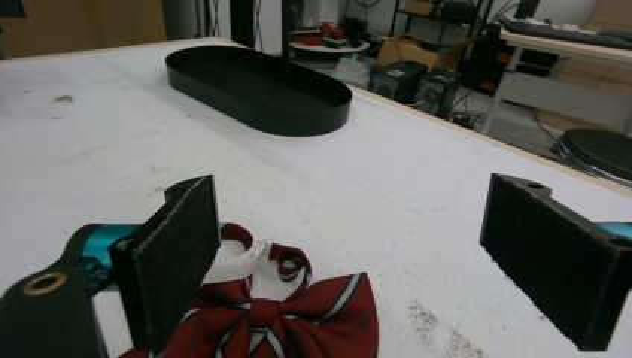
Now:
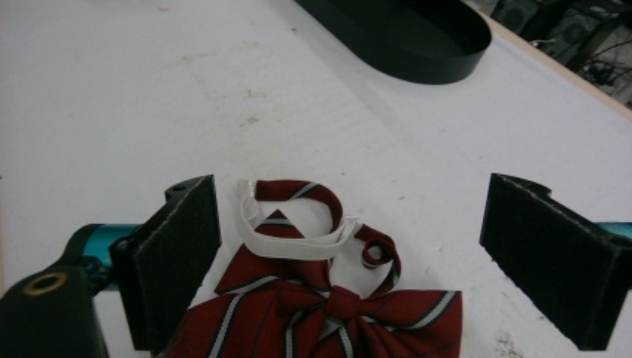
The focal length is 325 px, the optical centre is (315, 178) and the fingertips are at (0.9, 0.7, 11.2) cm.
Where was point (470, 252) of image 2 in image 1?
[372, 248]
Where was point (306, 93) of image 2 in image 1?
[207, 160]
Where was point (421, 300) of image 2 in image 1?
[332, 287]
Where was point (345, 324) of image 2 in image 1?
[270, 328]
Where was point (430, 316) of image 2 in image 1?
[343, 298]
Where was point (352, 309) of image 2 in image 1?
[274, 312]
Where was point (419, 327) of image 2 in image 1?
[337, 310]
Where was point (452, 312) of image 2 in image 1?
[362, 291]
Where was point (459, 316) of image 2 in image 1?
[370, 294]
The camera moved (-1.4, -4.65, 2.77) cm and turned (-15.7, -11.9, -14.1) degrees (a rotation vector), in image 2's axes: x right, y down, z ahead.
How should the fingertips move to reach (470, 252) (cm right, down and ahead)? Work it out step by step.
Match in image 1: (372, 248)
Lens distortion: small
With the camera's turn undone = (372, 248) rotated by (15.7, 11.9, 14.1) degrees = (434, 180)
Disparity in y = 180 - 252 = -72 px
Pixels from centre = 180 - 178 = 2 px
Depth = (focal length * move down - pixels from centre * move ahead) / disparity = (325 * (-4.65) - 2 * 2.77) / (-72) = (-1511.25 - 5.54) / (-72) = -1516.79 / (-72) = 21.1 cm
Right of the camera = (x - centre x) * depth / focal length = (470 - 315) * 21.1 / 325 = 10.1 cm
Down from the camera = (y - centre y) * depth / focal length = (252 - 178) * 21.1 / 325 = 4.8 cm
From the fingertips = (right, down, depth) - fingertips = (10.1, 4.8, 21.1) - (0.9, 0.7, 11.2) = (9.2, 4.1, 9.9) cm
Between the fingers? no
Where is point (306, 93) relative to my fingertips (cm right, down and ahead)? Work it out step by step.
Match in image 1: (207, 160)
Lens distortion: small
With the camera's turn undone = (207, 160) rotated by (15.7, 11.9, 14.1) degrees = (292, 52)
Disparity in y = 52 - 93 = -41 px
Pixels from centre = 52 - 178 = -126 px
Depth = (focal length * move down - pixels from centre * move ahead) / disparity = (325 * (-4.65) - (-126) * 2.77) / (-41) = (-1511.25 - (-349.02)) / (-41) = -1162.23 / (-41) = 28.3 cm
Right of the camera = (x - centre x) * depth / focal length = (306 - 315) * 28.3 / 325 = -0.8 cm
Down from the camera = (y - centre y) * depth / focal length = (93 - 178) * 28.3 / 325 = -7.4 cm
From the fingertips = (right, down, depth) - fingertips = (-0.8, -7.4, 28.3) - (0.9, 0.7, 11.2) = (-1.7, -8.1, 17.1) cm
Between the fingers? no
